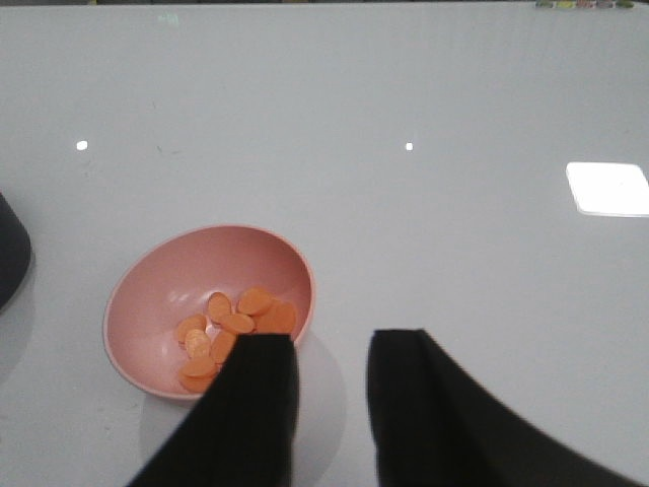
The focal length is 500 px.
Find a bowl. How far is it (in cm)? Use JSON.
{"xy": [167, 286], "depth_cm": 37.5}
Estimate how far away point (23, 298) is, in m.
0.409
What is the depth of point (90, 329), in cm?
38.5
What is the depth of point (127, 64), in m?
0.683
